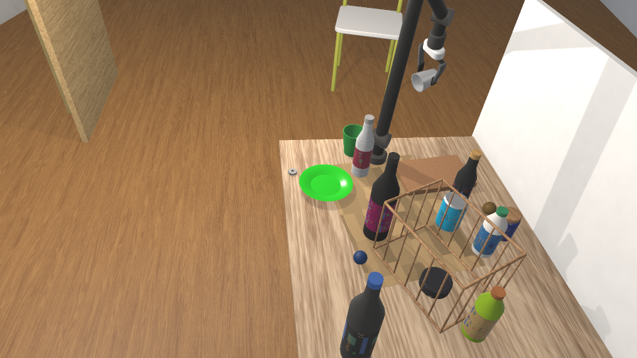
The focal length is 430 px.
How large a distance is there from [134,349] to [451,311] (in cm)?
120.8

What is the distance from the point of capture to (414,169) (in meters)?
1.494

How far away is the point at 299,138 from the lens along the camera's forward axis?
2.601 metres

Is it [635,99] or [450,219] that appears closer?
[635,99]

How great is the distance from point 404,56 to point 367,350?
84.0cm

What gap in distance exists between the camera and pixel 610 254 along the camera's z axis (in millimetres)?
1051

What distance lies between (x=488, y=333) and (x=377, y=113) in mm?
2001

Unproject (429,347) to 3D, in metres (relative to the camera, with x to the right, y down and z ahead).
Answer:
(0.271, 0.411, 1.039)

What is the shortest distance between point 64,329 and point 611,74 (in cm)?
196.4

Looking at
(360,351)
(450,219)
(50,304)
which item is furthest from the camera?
(50,304)

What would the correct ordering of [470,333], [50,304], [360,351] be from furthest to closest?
[50,304], [470,333], [360,351]

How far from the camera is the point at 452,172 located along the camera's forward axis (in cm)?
149.4

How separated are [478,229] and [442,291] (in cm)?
30.9

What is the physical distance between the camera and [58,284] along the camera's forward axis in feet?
5.799

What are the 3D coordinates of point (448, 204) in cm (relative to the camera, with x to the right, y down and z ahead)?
(36.6, 7.3, 120.3)

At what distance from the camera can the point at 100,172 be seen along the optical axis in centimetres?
226.9

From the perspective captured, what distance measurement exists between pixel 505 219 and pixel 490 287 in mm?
194

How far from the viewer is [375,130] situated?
147.4 centimetres

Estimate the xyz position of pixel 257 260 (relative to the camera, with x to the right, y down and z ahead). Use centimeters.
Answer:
(-27.8, 36.7, 192.5)

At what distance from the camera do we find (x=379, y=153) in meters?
1.506

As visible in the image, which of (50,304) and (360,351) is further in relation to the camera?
(50,304)

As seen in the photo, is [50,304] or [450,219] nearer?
[450,219]

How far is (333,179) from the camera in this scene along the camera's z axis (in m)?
1.452
